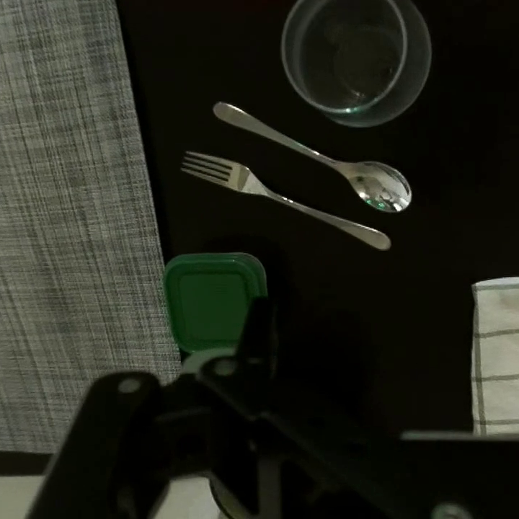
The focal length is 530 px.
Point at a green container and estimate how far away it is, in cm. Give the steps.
Location: (215, 282)
Edges: (211, 254), (223, 347)
Apparent span = sqrt((223 - 211)^2 + (347 - 254)^2) = 94 px
True span: about 8.0 cm
Distance = focal length * true span / apparent span = 530 * 8.0 / 94 = 45.1 cm
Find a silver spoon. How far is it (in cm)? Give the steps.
Location: (379, 182)
Edges: (215, 103), (410, 201)
Apparent span = sqrt((410 - 215)^2 + (201 - 103)^2) = 218 px
True span: about 17.3 cm
Distance = focal length * true span / apparent span = 530 * 17.3 / 218 = 42.1 cm
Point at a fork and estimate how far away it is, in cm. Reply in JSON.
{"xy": [215, 170], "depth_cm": 43.8}
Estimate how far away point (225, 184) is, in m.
0.44
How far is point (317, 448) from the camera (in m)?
0.08
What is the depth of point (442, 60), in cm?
37.8
